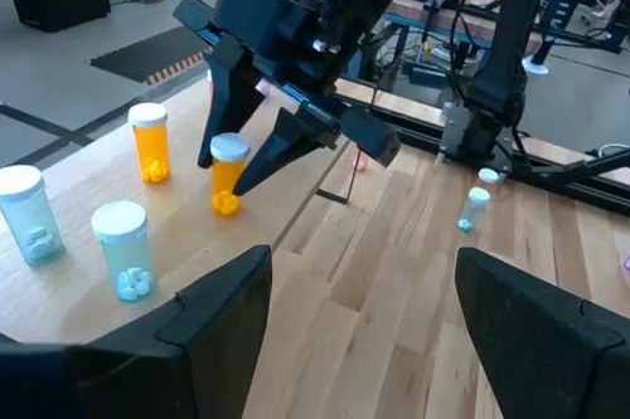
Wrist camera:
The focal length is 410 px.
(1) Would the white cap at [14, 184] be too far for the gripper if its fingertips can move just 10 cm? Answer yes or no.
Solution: Yes.
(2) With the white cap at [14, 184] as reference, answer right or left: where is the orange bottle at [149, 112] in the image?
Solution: Right.
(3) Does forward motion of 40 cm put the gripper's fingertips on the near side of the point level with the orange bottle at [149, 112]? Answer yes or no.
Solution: No.
